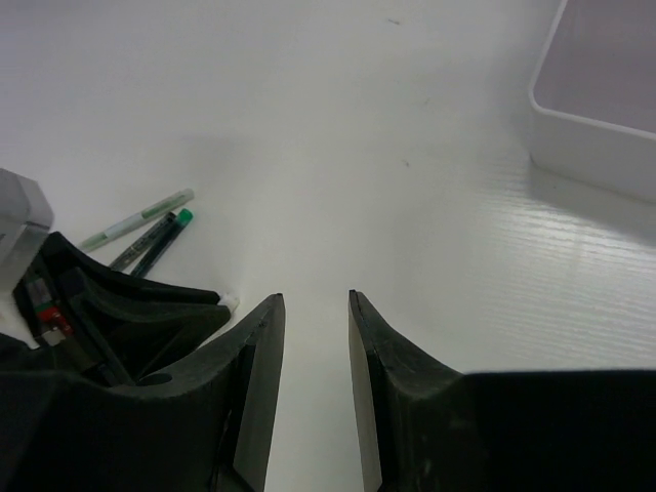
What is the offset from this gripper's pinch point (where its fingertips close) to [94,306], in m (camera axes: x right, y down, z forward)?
(-0.110, 0.009, 0.048)

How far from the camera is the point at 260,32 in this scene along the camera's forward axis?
13.33 inches

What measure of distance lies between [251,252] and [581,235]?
0.697 ft

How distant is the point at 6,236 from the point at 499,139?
0.247 meters

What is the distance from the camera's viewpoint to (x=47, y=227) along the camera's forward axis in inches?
6.46

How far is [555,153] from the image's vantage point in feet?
0.637

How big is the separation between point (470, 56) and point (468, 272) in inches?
5.38

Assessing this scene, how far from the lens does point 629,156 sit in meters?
0.162

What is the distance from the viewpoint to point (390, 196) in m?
0.262

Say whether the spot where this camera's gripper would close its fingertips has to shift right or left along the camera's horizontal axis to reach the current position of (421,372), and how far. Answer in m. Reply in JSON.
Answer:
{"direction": "right", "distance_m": 0.023}

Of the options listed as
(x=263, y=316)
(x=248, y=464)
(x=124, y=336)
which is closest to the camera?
(x=248, y=464)

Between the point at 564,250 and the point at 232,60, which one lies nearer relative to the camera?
the point at 564,250

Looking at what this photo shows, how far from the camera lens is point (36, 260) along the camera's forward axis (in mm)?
205

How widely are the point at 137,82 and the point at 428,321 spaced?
0.364 metres

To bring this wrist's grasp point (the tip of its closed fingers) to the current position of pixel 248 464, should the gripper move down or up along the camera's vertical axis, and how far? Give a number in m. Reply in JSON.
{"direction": "down", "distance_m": 0.028}

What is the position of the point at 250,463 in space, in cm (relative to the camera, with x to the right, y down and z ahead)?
(-1.8, 4.7, 8.9)

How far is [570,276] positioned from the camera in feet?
0.690

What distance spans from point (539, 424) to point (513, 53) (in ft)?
0.876

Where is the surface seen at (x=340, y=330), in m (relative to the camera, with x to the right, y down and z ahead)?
(0.007, 0.052, 0.262)

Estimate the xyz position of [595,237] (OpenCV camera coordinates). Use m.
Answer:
(0.138, -0.006, 0.209)

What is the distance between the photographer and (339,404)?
25.3 cm

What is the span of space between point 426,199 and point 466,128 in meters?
0.049

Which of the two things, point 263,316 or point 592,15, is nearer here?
point 263,316

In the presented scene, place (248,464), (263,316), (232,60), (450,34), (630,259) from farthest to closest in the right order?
(232,60)
(450,34)
(630,259)
(263,316)
(248,464)

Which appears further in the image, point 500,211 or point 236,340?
point 500,211

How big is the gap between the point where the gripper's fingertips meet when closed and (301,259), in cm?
13.6

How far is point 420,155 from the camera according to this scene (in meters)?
0.258
